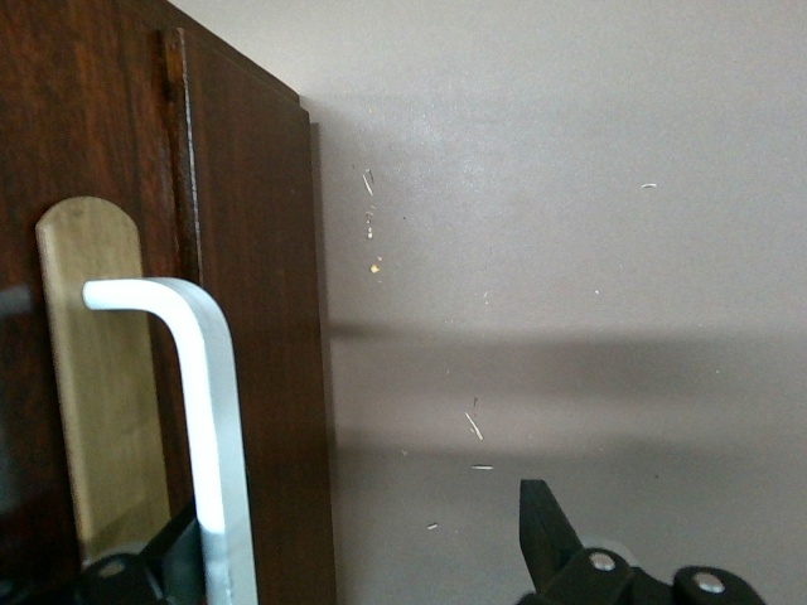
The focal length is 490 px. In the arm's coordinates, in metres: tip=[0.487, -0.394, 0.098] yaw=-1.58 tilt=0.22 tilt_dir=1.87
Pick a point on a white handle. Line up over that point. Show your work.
White handle: at (180, 303)
Spot straight below the gripper: (430, 391)
Offset right in the picture ≈ -0.034 m
Offset up in the picture ≈ 0.071 m
Picture right, in the arm's axes = (cos(yaw), sin(yaw)) = (cos(-1.58), sin(-1.58)) = (-0.009, -1.000)
Picture up, in the arm's axes = (-sin(yaw), cos(yaw)) = (1.000, -0.009)
Move = offset right · picture right + offset up · picture up = -0.034 · (-0.009, -1.000) + 0.071 · (1.000, -0.009) = (0.071, 0.033) m
New position = tip + move = (0.487, -0.394) + (0.071, 0.033) = (0.558, -0.361) m
Length of the move = √(0.071² + 0.033²) = 0.078 m
Lined up to begin with (within 0.02 m)? 0.078 ≥ 0.02, so no
